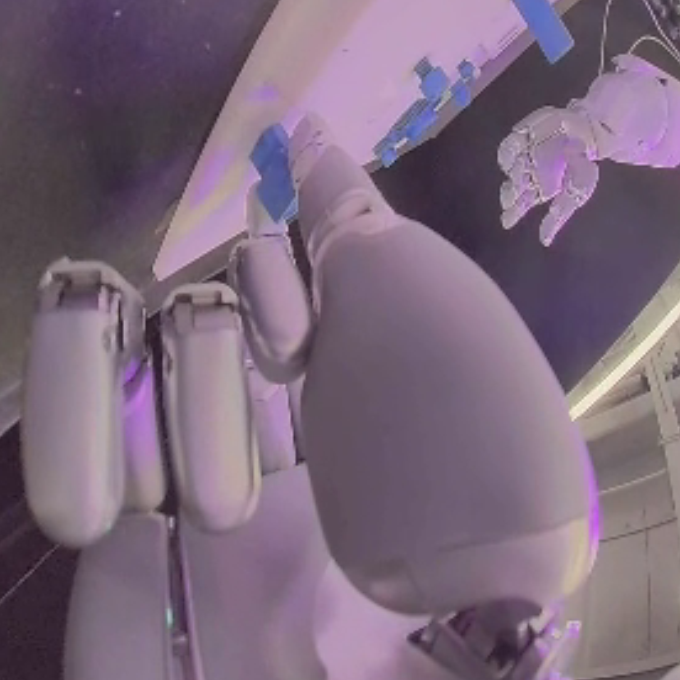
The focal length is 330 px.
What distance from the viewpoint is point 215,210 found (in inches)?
5.76

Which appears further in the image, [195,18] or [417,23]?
[417,23]

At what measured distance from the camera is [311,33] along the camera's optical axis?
69mm

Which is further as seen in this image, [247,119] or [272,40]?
[247,119]

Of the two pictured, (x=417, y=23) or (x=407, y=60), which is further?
(x=407, y=60)

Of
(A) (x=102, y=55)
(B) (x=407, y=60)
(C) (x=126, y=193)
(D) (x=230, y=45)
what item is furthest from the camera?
(B) (x=407, y=60)

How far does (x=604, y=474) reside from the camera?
2.429 metres

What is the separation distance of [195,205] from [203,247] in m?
0.049

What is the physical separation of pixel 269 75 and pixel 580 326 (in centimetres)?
147.7

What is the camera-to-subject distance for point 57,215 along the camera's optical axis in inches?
2.74

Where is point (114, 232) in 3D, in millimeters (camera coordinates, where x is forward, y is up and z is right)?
(100, 27, -81)

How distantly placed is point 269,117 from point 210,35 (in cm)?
4.5

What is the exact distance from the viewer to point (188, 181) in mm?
111

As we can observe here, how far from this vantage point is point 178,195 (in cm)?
11.5

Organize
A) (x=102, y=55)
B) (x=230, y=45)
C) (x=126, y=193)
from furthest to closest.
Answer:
(x=126, y=193) → (x=230, y=45) → (x=102, y=55)

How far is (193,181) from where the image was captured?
0.110m

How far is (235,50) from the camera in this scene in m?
0.070

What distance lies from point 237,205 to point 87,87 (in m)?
0.118

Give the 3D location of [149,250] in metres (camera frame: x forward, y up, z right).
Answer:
(0.134, 0.030, -0.087)

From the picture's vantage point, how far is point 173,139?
3.33 inches

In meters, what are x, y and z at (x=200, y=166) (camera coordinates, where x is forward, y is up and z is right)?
(0.104, 0.047, -0.050)

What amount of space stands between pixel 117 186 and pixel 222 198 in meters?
0.063

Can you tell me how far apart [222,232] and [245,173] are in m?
0.054
